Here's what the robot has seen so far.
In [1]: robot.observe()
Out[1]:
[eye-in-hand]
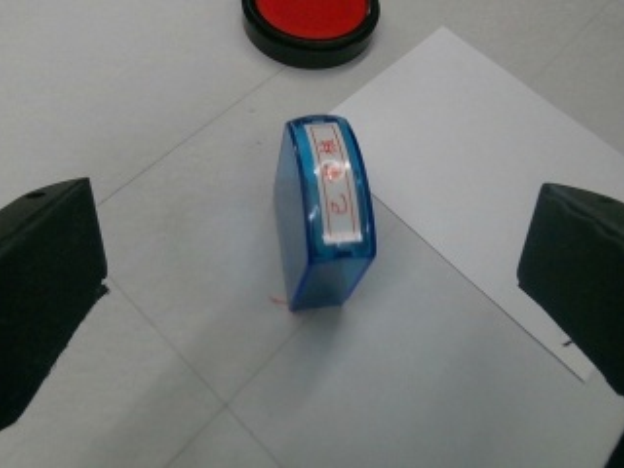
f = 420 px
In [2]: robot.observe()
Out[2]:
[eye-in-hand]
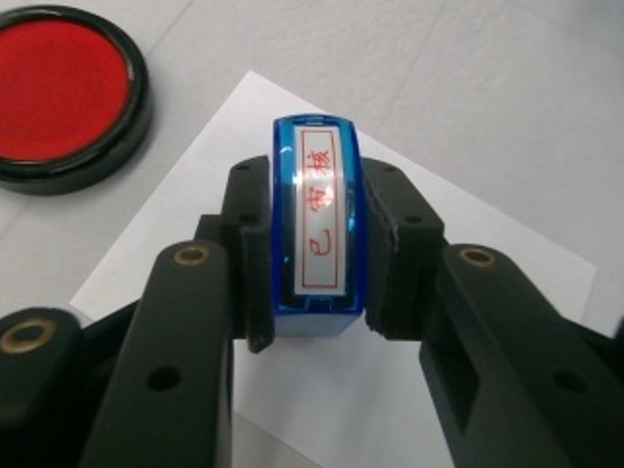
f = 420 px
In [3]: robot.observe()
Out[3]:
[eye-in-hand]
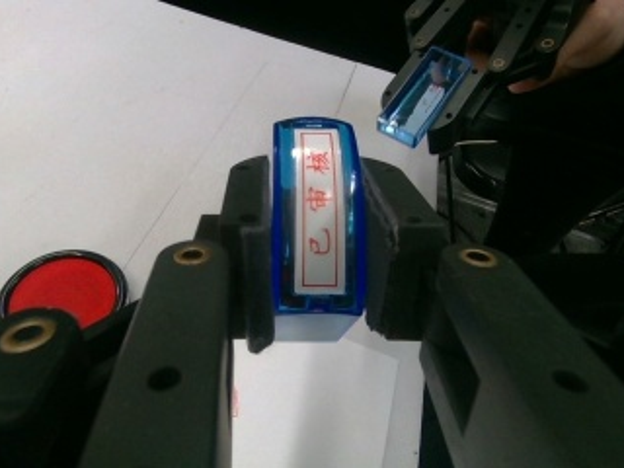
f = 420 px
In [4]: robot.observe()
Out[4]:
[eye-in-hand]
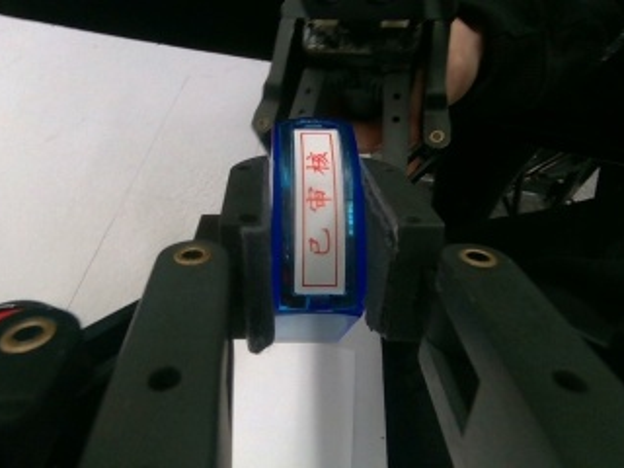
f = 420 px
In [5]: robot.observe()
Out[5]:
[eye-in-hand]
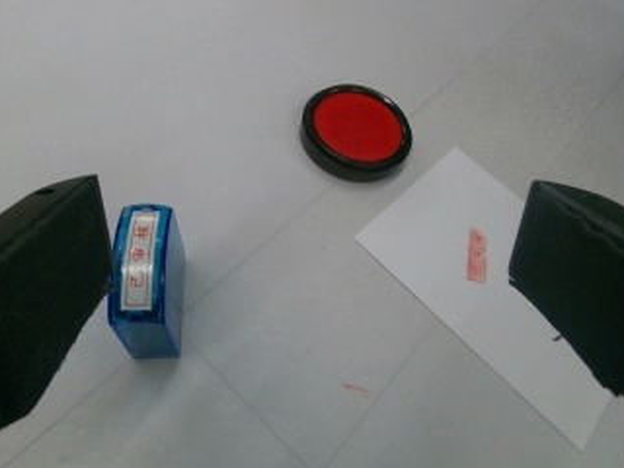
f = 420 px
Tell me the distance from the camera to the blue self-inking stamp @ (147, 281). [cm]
14.2

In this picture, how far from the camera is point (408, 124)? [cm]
26.8

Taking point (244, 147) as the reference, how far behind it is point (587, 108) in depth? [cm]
8.8

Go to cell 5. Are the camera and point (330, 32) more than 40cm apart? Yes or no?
no

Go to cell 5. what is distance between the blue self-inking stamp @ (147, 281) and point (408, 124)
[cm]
19.2

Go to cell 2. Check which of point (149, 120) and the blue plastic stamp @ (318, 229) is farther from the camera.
point (149, 120)

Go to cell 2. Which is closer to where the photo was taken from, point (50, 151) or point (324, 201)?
point (324, 201)

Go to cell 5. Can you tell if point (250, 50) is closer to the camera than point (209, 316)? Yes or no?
no

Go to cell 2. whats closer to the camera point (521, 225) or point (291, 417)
point (291, 417)

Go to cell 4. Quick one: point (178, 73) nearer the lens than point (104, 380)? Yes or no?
no

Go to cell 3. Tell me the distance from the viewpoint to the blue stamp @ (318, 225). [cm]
10.1

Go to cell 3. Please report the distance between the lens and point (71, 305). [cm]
22.4

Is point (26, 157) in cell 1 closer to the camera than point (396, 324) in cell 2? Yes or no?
no

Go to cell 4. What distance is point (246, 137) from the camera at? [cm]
39.4

